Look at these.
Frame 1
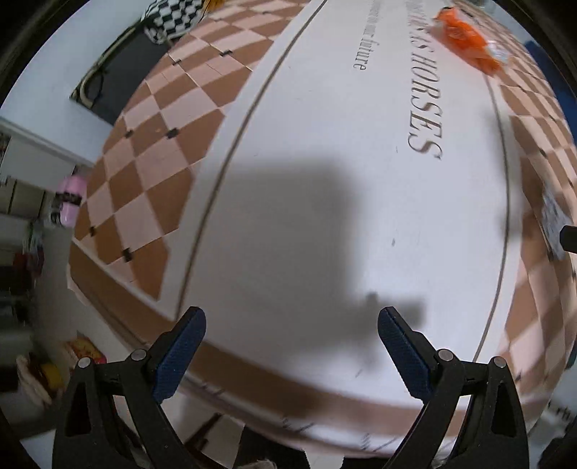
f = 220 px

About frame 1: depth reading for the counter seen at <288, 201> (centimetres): 14.0
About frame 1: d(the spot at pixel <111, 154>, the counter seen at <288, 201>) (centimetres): 22.7
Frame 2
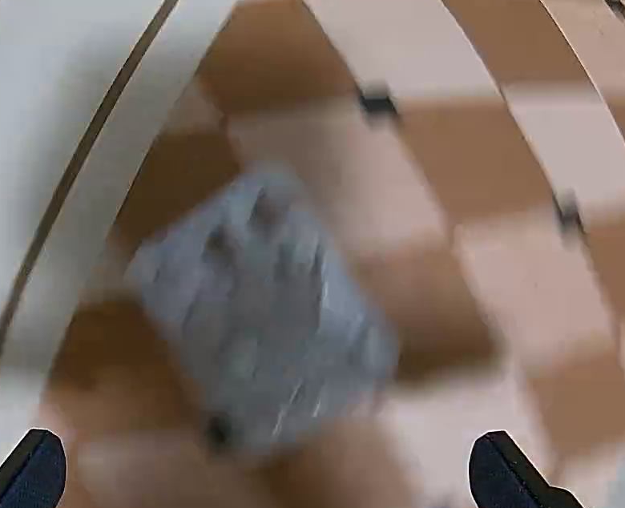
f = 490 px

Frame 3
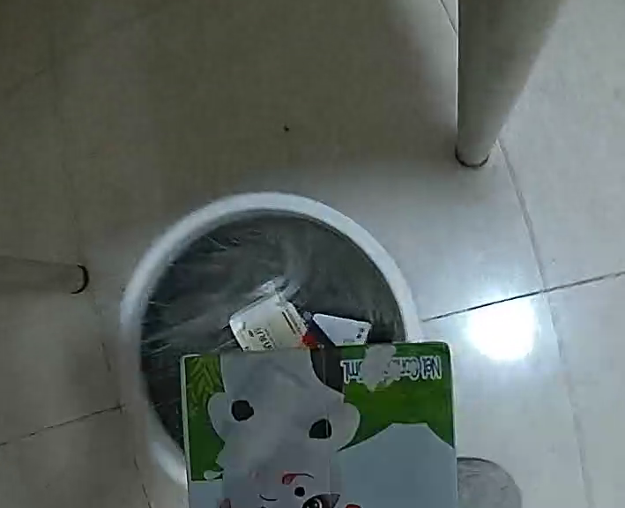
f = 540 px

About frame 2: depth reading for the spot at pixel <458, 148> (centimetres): 19.8
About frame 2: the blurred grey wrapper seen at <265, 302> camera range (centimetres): 18.4
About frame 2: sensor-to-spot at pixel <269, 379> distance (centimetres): 18.2
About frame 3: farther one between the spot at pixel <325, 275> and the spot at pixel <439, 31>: spot at pixel <439, 31>
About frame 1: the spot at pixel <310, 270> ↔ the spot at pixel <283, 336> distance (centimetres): 4.5
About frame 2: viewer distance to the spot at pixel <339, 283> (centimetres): 18.8
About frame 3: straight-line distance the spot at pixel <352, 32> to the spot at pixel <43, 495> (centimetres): 82.4
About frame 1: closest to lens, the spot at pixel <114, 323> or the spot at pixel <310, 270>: spot at pixel <310, 270>
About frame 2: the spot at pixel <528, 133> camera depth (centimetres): 20.3
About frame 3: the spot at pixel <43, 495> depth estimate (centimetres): 70.2
